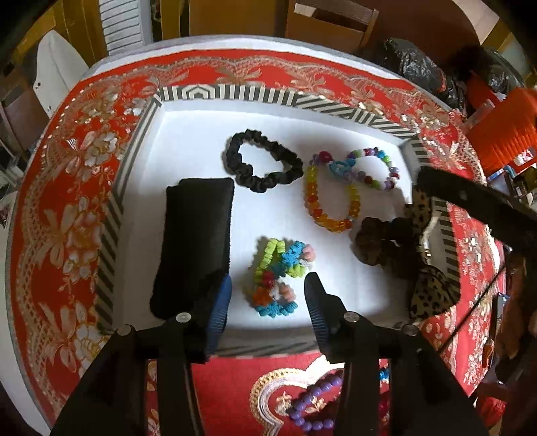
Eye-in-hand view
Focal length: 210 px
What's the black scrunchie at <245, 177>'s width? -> Just about 2.6 inches.
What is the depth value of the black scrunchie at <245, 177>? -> Roughly 6.7 inches from the viewpoint.
